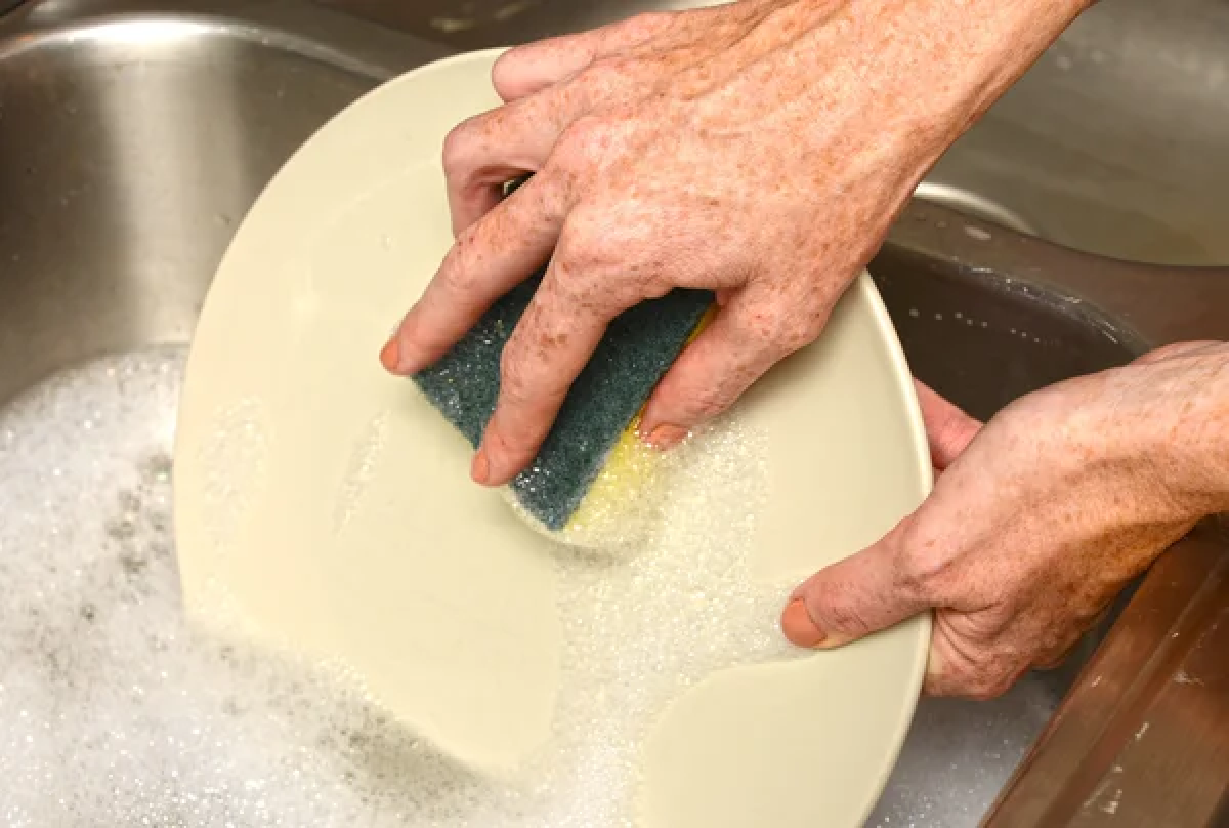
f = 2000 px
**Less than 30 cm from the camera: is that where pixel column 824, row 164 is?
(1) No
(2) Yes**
1

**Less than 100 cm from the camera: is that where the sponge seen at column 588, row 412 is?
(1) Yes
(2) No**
1

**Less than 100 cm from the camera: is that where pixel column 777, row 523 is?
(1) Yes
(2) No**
1

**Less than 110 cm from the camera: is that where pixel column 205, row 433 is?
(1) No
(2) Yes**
2

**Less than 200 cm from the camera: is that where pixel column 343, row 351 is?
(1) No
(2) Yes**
2

